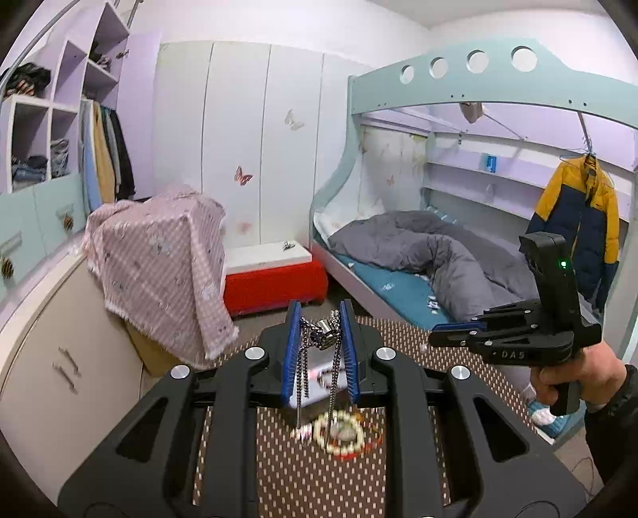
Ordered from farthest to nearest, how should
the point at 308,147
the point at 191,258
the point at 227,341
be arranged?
the point at 308,147 → the point at 227,341 → the point at 191,258

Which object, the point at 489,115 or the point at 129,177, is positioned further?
the point at 129,177

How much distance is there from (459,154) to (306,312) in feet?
5.804

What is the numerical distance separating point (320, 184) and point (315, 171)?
10.5 centimetres

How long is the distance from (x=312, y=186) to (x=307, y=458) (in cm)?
167.6

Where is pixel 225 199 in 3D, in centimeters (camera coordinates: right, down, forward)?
(-62.3, -30.6, 152.0)

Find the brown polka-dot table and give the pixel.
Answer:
[302, 469]

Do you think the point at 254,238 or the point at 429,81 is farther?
the point at 254,238

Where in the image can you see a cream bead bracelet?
(339, 432)

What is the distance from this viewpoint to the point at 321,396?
0.259 m

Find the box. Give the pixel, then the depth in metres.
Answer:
(314, 382), 0.345 metres

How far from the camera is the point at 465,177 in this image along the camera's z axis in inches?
67.86

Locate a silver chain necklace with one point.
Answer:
[323, 339]

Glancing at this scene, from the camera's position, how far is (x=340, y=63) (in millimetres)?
1467

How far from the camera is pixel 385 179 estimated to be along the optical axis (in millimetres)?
1981

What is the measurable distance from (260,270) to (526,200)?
186.4 cm

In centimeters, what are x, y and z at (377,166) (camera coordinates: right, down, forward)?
(47.2, -65.5, 190.8)

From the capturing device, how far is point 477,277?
88.7 cm

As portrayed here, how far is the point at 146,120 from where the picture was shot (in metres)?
1.049

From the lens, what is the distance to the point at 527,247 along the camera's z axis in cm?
18.6

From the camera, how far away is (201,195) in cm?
125.7
